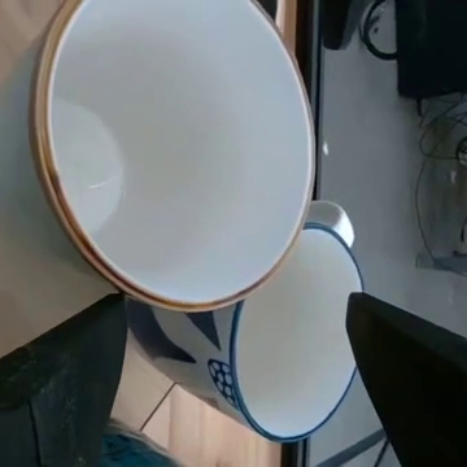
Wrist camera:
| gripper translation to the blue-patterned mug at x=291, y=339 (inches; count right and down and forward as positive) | 1.0, 1.8, 2.1 |
